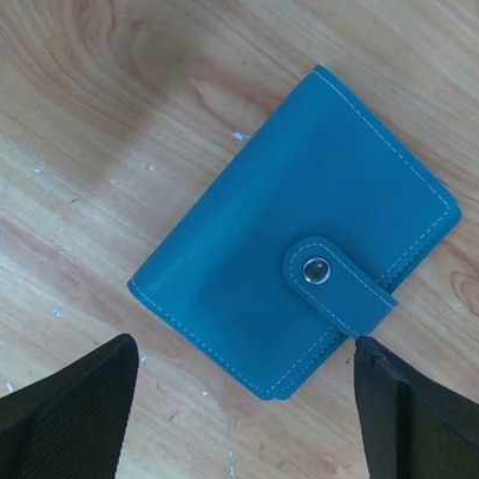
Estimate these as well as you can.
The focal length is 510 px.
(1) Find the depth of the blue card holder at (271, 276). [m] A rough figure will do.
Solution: 0.18 m.
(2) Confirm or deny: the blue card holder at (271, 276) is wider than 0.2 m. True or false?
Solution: False.
